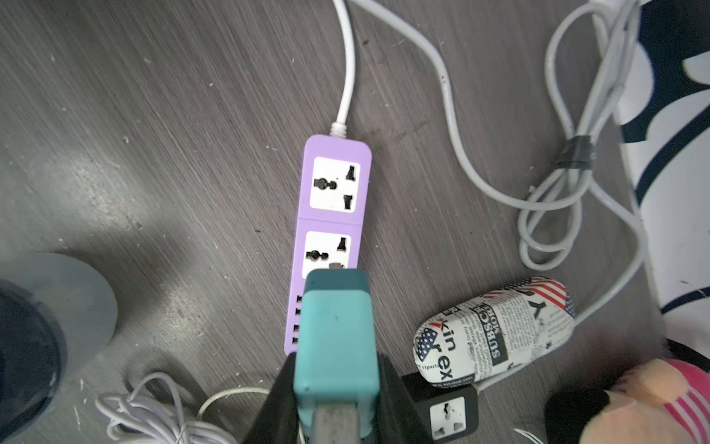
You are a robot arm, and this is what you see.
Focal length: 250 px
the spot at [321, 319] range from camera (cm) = 9.1
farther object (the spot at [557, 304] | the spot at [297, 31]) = spot at [557, 304]
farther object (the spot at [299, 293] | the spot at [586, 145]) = spot at [586, 145]
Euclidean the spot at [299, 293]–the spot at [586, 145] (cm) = 26.8
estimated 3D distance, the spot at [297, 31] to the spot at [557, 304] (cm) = 31.0
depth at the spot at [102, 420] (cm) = 20.1
